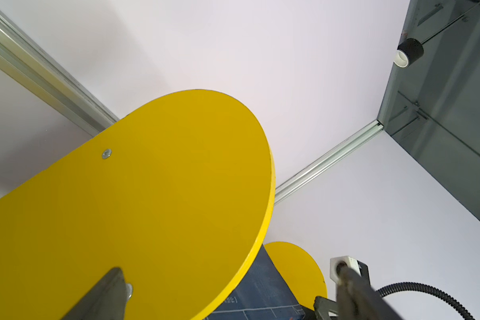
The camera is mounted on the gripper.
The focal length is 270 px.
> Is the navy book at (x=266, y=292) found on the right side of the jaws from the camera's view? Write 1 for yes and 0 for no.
1
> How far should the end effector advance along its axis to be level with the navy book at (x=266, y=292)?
About 13.1 cm.
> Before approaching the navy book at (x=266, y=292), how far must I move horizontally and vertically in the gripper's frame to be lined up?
Right by 3.9 cm; down by 19.8 cm.
